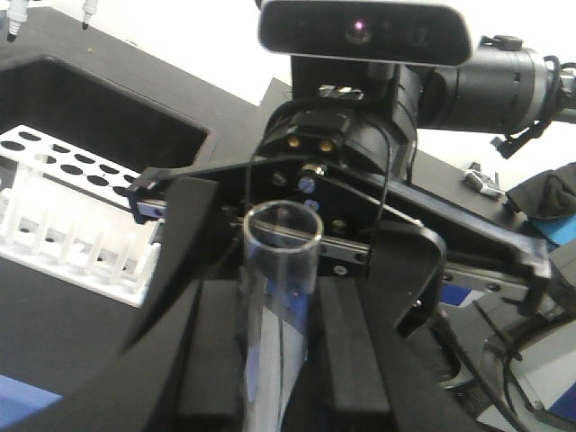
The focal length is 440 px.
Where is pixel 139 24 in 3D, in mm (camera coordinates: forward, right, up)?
(1356, -412, 530)

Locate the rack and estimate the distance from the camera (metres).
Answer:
[67,175], 0.451 metres

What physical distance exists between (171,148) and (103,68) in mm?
256

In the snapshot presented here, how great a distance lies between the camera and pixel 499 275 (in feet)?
0.540

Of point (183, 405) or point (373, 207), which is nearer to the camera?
point (183, 405)

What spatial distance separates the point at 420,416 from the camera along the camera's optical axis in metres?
0.070

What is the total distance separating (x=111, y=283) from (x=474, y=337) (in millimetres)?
376

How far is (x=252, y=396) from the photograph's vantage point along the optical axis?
0.112m

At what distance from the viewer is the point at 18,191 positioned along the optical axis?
451 millimetres

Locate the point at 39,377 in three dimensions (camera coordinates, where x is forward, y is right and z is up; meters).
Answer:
(0.368, -0.193, -0.146)

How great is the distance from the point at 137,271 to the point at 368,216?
1.232 ft

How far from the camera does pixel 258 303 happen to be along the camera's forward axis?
0.107 metres

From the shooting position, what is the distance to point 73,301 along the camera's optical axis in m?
0.449

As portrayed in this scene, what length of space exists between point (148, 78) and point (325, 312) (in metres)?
1.168

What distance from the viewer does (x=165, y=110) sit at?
1.025m

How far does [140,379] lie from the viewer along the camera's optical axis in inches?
2.92

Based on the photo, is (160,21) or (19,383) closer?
(19,383)

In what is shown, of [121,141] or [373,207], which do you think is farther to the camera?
[121,141]
